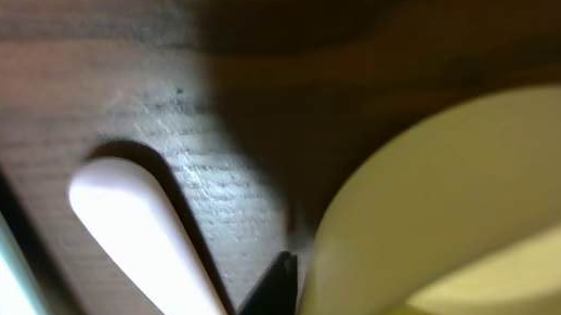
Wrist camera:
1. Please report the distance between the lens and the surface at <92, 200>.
About 8.7 cm.
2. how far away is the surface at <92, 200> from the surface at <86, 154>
About 1.1 cm.
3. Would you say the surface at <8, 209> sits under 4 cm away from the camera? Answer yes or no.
No.
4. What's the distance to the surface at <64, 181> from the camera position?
About 9.0 cm.
